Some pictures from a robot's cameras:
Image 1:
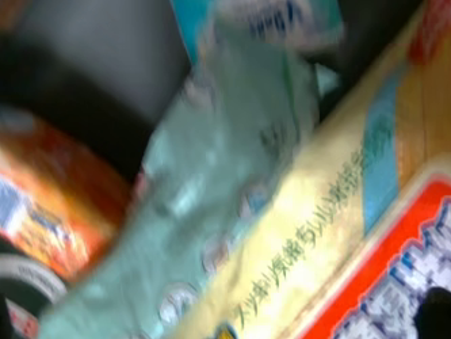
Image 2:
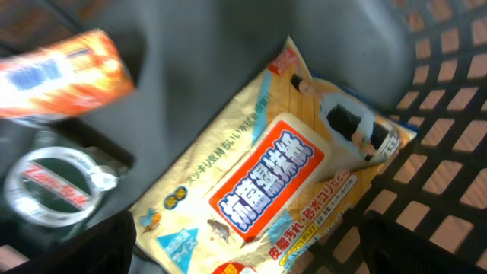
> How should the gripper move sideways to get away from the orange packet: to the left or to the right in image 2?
right
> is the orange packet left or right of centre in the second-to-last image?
left
